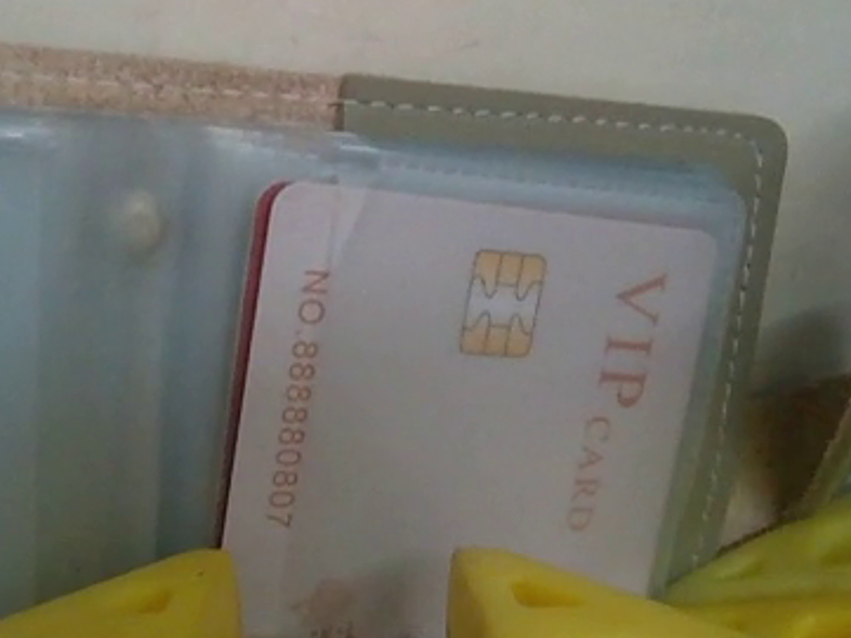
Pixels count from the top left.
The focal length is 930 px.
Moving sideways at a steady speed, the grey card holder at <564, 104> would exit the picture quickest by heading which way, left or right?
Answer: right
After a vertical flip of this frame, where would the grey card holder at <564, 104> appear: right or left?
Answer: right
